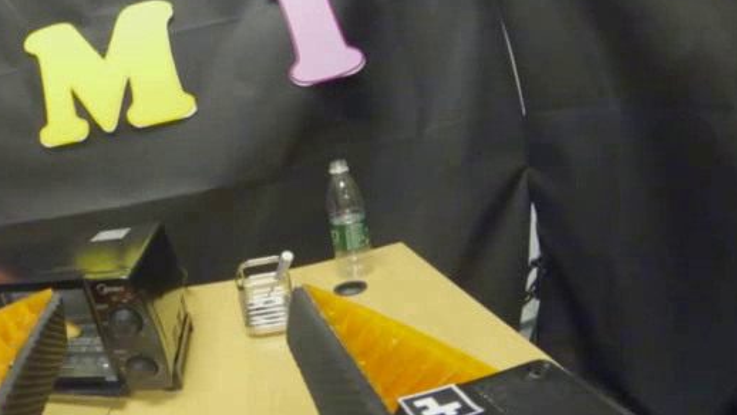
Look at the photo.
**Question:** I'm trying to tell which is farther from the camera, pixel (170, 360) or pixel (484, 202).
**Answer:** Pixel (484, 202), I'd say.

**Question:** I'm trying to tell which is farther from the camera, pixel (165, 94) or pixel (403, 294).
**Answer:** Pixel (165, 94), I'd say.

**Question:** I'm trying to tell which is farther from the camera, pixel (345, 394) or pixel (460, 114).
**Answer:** Pixel (460, 114), I'd say.

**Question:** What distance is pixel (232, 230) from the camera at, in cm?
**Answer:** Approximately 91.7 cm.

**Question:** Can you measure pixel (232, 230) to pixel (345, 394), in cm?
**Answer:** Somewhere around 85.4 cm.

